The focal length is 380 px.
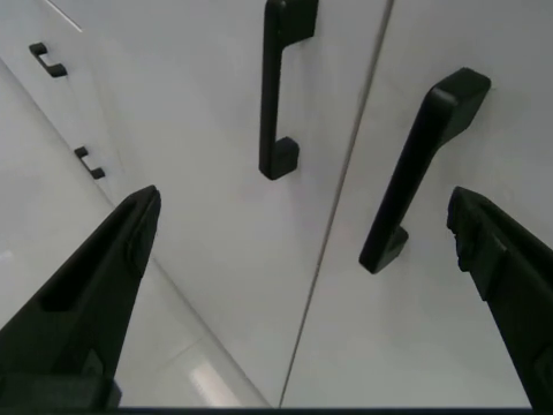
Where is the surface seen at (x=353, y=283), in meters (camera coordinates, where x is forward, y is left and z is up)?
(0.221, -0.045, -0.045)

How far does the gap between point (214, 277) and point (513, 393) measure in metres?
0.34

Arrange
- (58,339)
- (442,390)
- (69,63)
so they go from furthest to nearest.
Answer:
(69,63)
(442,390)
(58,339)

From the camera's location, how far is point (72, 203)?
37.05 inches

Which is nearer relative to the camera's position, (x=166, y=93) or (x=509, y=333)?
(x=509, y=333)

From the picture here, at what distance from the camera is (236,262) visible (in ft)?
1.20

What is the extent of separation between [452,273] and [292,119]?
0.349ft

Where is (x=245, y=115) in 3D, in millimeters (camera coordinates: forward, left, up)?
(227, 19, 55)

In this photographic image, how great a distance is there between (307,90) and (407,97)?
0.176 ft

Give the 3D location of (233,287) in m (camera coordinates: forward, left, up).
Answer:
(0.409, 0.048, -0.087)

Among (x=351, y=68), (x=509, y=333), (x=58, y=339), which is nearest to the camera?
(x=58, y=339)

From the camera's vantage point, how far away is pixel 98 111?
0.54m

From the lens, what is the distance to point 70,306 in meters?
0.08

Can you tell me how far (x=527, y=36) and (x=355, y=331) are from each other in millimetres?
192

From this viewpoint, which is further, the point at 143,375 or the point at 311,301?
the point at 143,375

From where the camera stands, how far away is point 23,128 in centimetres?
109.6

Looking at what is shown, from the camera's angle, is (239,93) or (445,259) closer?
(445,259)

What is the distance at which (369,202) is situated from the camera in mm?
178

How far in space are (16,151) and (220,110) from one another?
1.05 meters

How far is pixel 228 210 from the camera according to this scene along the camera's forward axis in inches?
12.60

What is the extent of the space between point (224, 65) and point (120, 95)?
0.805ft

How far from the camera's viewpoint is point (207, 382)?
683mm

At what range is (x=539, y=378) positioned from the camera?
0.254 feet
